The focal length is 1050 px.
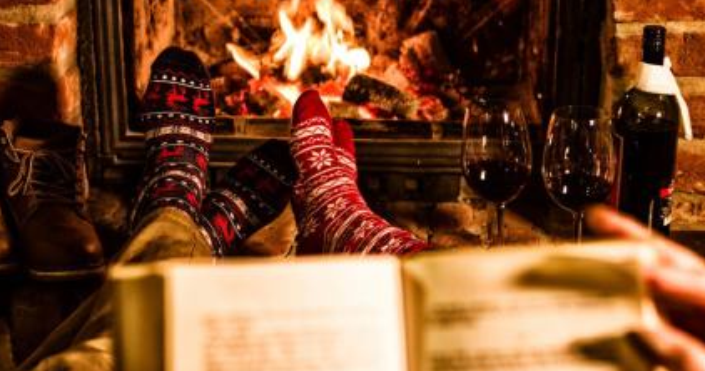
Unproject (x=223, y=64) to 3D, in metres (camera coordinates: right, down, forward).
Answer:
(-0.23, -0.21, 1.85)

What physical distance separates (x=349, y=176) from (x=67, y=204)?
40 cm

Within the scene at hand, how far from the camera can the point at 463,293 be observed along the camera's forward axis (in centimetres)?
53

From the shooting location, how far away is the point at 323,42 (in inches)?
72.0

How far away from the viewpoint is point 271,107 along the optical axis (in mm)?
1760

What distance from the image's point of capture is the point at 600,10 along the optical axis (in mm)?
1557

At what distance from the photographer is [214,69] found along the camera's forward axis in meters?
1.85

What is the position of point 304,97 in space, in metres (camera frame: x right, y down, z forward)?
(-0.07, -0.13, 1.61)

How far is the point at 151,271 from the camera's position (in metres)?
0.54

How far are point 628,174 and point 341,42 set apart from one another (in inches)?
25.9

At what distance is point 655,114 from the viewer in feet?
4.47

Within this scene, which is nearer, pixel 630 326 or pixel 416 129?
pixel 630 326

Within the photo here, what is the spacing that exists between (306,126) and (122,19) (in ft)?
1.13

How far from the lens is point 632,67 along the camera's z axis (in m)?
1.50

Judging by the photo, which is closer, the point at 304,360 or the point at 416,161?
the point at 304,360

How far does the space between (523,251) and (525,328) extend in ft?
0.13

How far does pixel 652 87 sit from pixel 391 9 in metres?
0.66

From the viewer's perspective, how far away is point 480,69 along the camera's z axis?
72.5 inches

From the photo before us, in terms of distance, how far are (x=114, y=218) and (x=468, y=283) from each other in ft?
3.85

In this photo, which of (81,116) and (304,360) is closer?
(304,360)

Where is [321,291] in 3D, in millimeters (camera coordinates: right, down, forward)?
(-16, 55, 548)

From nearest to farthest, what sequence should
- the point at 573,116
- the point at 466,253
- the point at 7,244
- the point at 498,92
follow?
the point at 466,253 < the point at 573,116 < the point at 7,244 < the point at 498,92

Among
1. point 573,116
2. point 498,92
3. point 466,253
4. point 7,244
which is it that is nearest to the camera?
point 466,253
